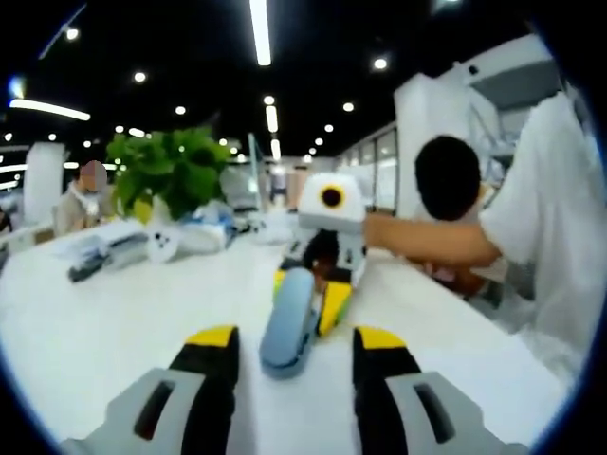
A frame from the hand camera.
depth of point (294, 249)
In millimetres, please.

about 214 mm

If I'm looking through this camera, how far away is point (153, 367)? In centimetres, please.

about 8.9 cm

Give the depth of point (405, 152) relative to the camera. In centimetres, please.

about 246.2 cm

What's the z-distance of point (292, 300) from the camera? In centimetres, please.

about 11.2 cm

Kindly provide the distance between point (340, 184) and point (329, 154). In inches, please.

about 250.7 in

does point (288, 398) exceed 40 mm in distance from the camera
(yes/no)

yes

